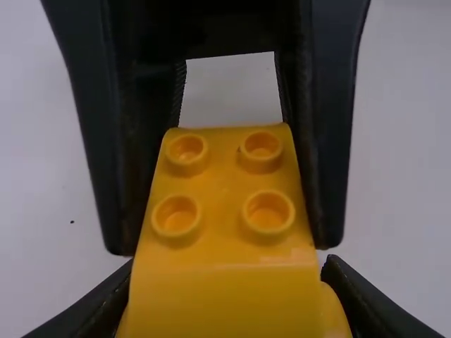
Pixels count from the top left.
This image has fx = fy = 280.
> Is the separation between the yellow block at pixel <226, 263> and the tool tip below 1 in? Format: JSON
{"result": false}
